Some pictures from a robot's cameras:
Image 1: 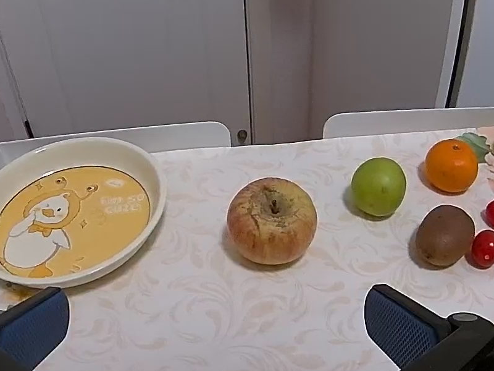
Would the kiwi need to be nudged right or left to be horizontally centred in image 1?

left

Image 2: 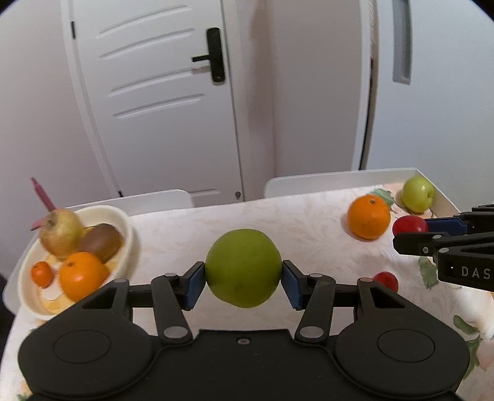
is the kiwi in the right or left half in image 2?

left

